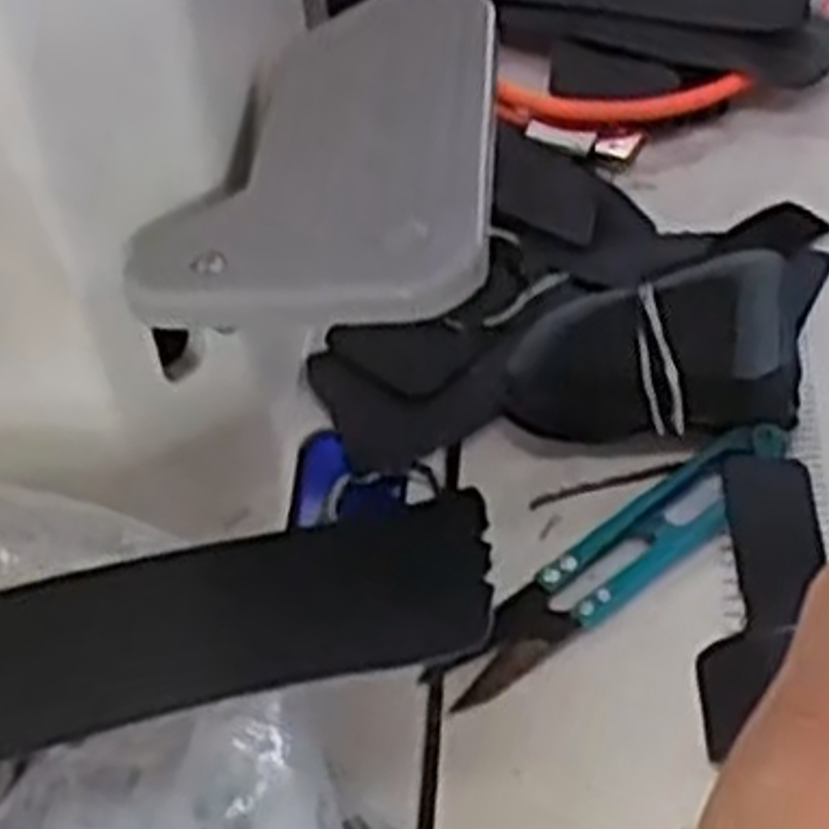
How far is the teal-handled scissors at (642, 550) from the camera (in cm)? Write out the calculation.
Edges: (477, 664), (788, 436)
True span across the view ≈ 9.0 cm
Span in pixels = √((788 - 477)² + (664 - 436)²) = 386 px
Focal length ≈ 1540 px
Distance from the camera = focal length · true span / span in pixels = 1540 · 9.0 / 386 = 35.9 cm
